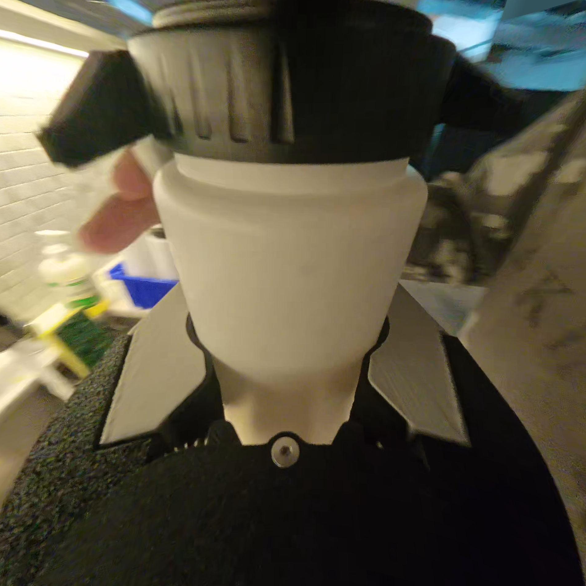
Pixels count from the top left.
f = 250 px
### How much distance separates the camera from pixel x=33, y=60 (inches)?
roughly 20 inches

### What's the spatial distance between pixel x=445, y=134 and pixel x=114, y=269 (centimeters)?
roughly 271 centimeters

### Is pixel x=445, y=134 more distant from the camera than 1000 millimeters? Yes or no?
yes

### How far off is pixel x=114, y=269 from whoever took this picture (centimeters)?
roughly 55 centimeters

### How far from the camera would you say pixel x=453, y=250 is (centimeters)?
roughly 26 centimeters

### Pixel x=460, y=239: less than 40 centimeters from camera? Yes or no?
yes

